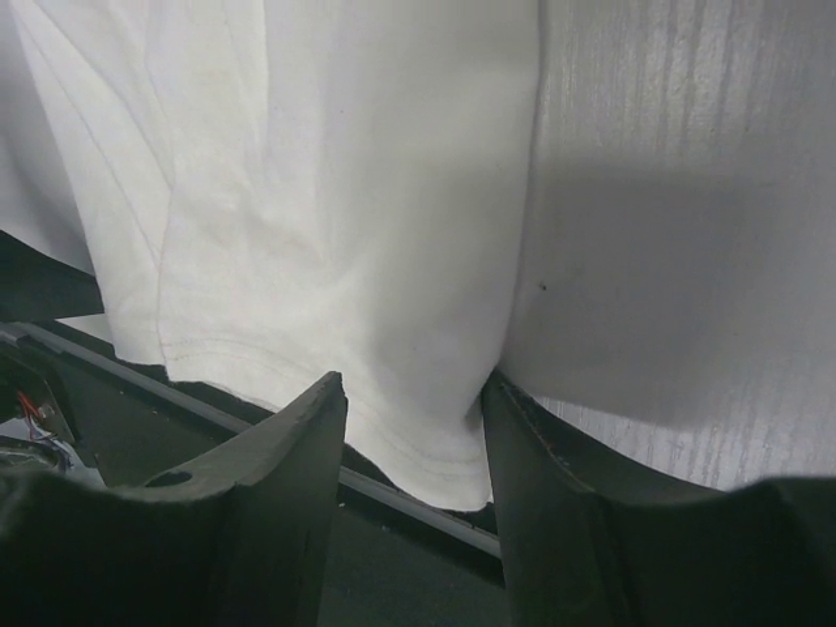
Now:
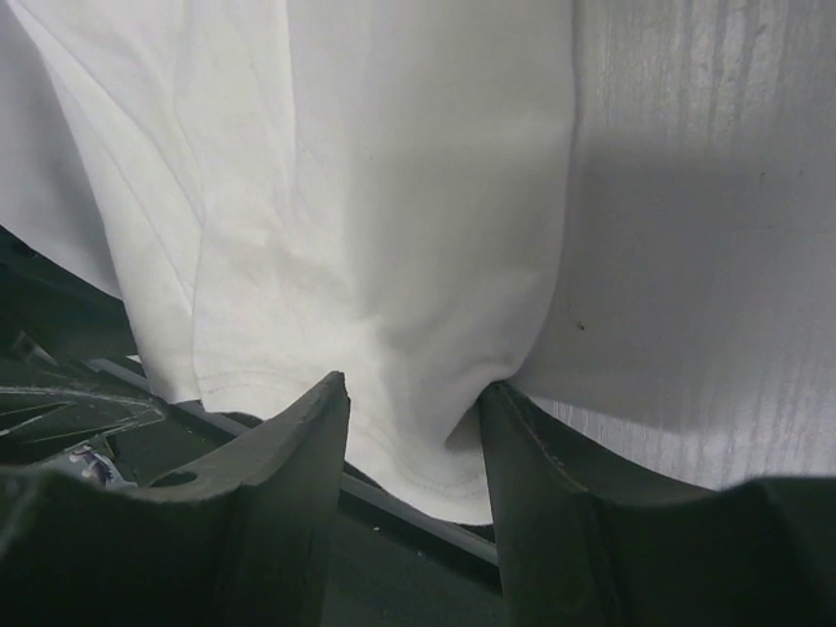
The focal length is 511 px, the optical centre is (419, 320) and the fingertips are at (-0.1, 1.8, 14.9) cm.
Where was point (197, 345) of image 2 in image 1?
[163, 310]
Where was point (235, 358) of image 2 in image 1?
[202, 325]
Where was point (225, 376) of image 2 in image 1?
[190, 343]
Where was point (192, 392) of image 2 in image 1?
[158, 358]
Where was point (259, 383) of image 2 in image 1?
[225, 351]
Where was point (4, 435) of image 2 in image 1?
out of view
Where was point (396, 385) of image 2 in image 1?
[368, 355]
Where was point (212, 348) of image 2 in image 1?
[178, 313]
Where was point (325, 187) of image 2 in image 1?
[297, 147]
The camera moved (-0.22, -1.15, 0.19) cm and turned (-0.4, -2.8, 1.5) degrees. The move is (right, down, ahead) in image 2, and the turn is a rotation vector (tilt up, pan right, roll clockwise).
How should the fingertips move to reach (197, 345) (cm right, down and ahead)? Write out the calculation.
In image 1: (163, 310)
Lens distortion: small
Corrected for the turn = (163, 310) rotated by (0.4, 2.8, -1.5) degrees = (193, 313)
Parallax in y = 313 - 345 = -32 px
Pixels from centre = 313 - 320 = -7 px
Depth = (focal length · move down - pixels from centre · move ahead) / parallax = (511 · (-1.15) - (-7) · 0.19) / (-32) = (-587.65 - (-1.33)) / (-32) = -586.32 / (-32) = 18.3 cm
Right of the camera = (x - centre x) · depth / focal length = (197 - 419) · 18.3 / 511 = -8.0 cm
Down from the camera = (y - centre y) · depth / focal length = (345 - 320) · 18.3 / 511 = 0.9 cm
From the fingertips = (right, down, depth) - fingertips = (-8.0, 0.9, 18.3) - (-0.1, 1.8, 14.9) = (-7.9, -0.9, 3.4) cm
Between the fingers? no
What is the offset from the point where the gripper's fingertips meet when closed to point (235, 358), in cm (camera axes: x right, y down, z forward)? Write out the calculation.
In image 1: (202, 325)
Lens distortion: small
Corrected for the turn = (202, 325) rotated by (0.4, 2.8, -1.5) degrees = (231, 327)
Parallax in y = 327 - 358 = -31 px
Pixels from centre = 327 - 320 = 7 px
Depth = (focal length · move down - pixels from centre · move ahead) / parallax = (511 · (-1.15) - 7 · 0.19) / (-31) = (-587.65 - 1.33) / (-31) = -588.98 / (-31) = 19.0 cm
Right of the camera = (x - centre x) · depth / focal length = (235 - 419) · 19.0 / 511 = -6.8 cm
Down from the camera = (y - centre y) · depth / focal length = (358 - 320) · 19.0 / 511 = 1.4 cm
From the fingertips = (right, down, depth) - fingertips = (-6.8, 1.4, 19.0) - (-0.1, 1.8, 14.9) = (-6.7, -0.4, 4.1) cm
Between the fingers? no
